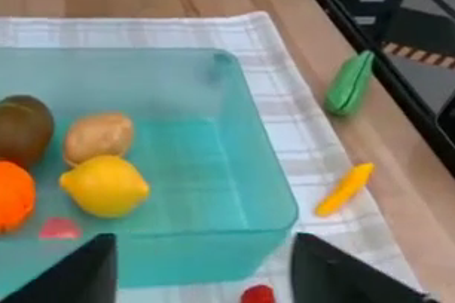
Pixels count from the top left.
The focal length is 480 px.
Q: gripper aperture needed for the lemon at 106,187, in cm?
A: 4.4
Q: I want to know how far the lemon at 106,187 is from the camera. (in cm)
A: 32.7
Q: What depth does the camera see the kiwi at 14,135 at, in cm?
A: 34.3
